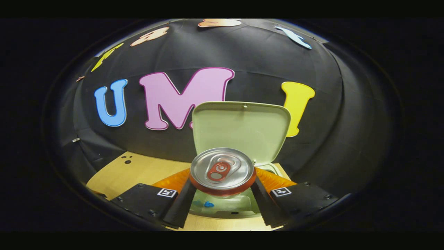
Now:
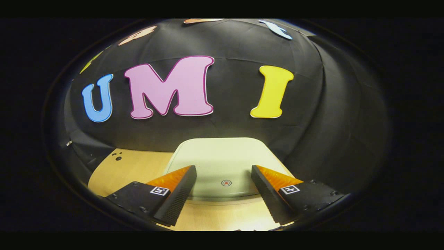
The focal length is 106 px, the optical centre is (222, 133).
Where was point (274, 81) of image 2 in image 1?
[295, 99]
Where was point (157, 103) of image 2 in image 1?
[173, 117]
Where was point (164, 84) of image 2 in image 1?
[181, 97]
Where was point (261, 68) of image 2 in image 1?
[282, 84]
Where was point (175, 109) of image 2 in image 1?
[191, 125]
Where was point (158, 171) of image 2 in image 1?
hidden
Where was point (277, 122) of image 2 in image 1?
[292, 139]
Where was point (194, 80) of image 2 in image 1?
[212, 95]
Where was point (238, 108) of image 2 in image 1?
hidden
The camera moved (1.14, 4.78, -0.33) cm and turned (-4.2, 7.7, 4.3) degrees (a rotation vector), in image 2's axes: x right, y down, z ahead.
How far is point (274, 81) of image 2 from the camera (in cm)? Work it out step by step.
Match in image 1: (295, 99)
Lens distortion: too large to triangulate
Depth ≈ 33.4 cm
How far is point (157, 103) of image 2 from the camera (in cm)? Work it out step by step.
Match in image 1: (173, 117)
Lens distortion: too large to triangulate
Depth ≈ 34.7 cm
